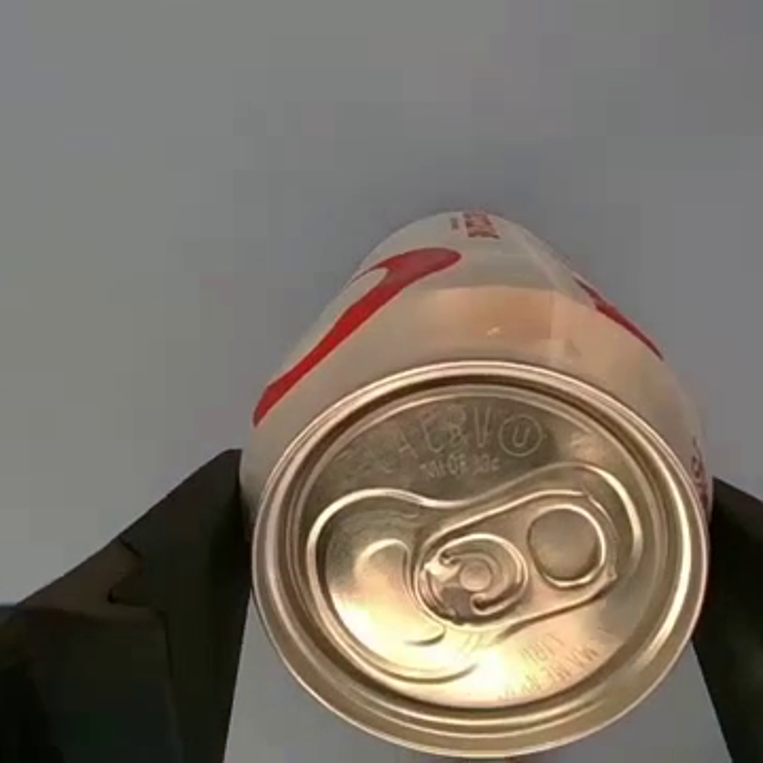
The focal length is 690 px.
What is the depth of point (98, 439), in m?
0.223
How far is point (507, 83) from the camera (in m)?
0.178
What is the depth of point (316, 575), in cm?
8.7
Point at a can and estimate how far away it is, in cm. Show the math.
Position in the image: (475, 473)
Edges: (329, 705), (628, 323)
Apparent span = √((628 - 329)² + (705 - 323)²) = 485 px
Physical span ≈ 6.4 cm
Depth = focal length · physical span / apparent span = 690 · 6.4 / 485 = 9.1 cm
